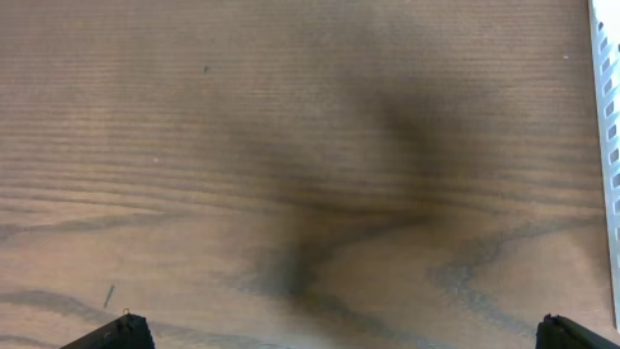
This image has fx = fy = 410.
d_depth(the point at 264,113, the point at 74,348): 19.0 centimeters.
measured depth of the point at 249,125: 26.7 centimeters.
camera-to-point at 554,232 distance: 21.4 centimeters.
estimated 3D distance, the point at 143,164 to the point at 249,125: 7.2 centimeters.
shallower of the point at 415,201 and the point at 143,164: The point at 415,201.
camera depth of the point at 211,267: 24.4 centimeters.
